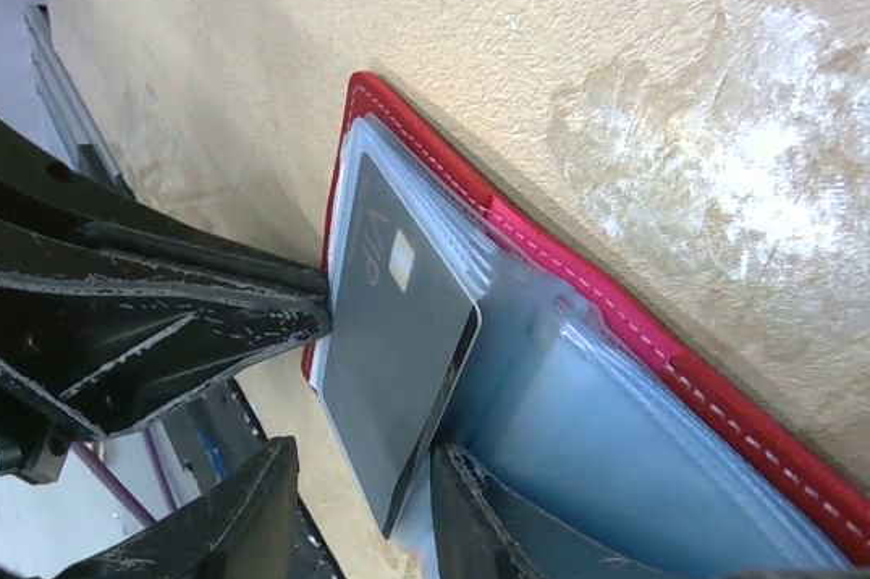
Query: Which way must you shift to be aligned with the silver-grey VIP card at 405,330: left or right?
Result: Looks like right.
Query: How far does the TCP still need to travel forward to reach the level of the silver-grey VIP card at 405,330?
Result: About 0.7 inches along the axis.
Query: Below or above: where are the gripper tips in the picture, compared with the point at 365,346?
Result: The gripper tips appear below the point at 365,346 in the picture.
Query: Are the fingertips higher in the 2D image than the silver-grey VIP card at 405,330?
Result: No.
